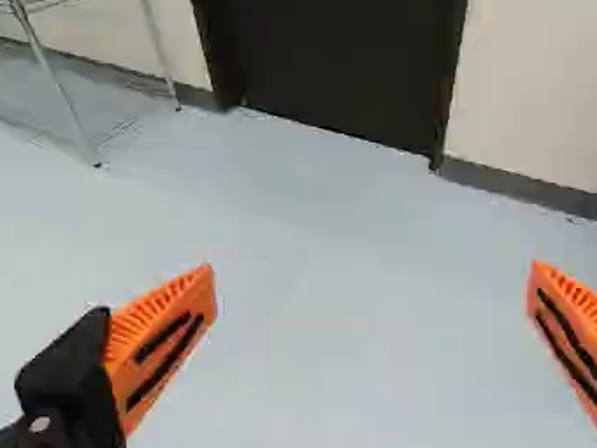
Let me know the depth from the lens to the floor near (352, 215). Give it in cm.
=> 128.6 cm
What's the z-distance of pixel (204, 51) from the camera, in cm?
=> 155.5 cm
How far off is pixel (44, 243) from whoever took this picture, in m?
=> 1.330 m
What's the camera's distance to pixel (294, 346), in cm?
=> 102.4 cm
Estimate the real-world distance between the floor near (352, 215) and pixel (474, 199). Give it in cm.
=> 40.3 cm
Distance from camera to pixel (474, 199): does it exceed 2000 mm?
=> no
